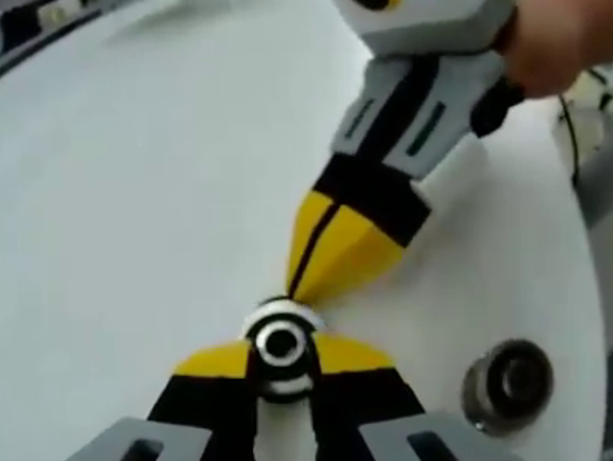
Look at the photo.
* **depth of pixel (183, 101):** 30.1 centimeters.
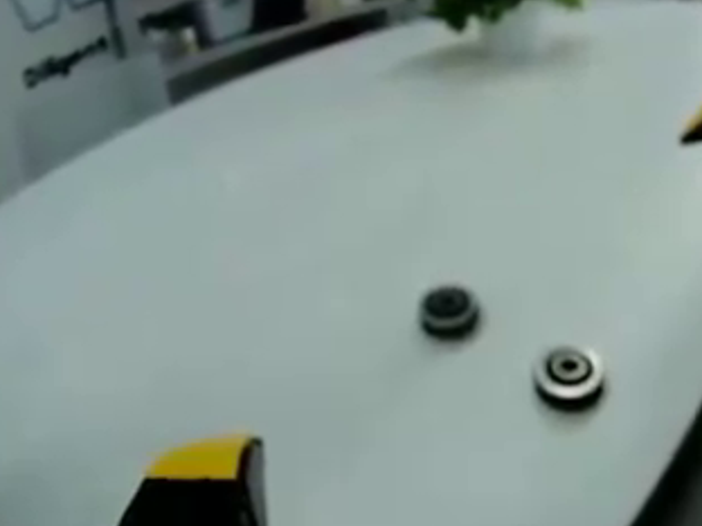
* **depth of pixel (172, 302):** 45.4 centimeters.
